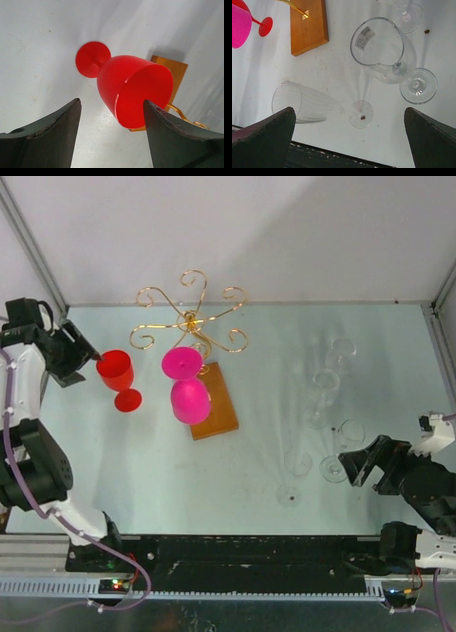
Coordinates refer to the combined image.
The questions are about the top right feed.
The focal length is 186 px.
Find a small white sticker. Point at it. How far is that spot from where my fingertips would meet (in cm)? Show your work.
Where the fingertips would meet: pixel (348, 112), depth ≈ 14.9 cm
Small white sticker: pixel (364, 32), depth ≈ 18.7 cm
Forward = object depth - fingertip depth = 18.7 - 14.9 = 3.8 cm
Right of the fingertips ≈ 1.6 cm
Down from the fingertips ≈ -7.6 cm
Total distance = √(forward² + right² + down²) = √(3.8² + 1.6² + (-7.6)²) = 8.6 cm
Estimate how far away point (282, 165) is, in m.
0.122
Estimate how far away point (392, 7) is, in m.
0.412
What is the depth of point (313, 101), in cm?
47.4
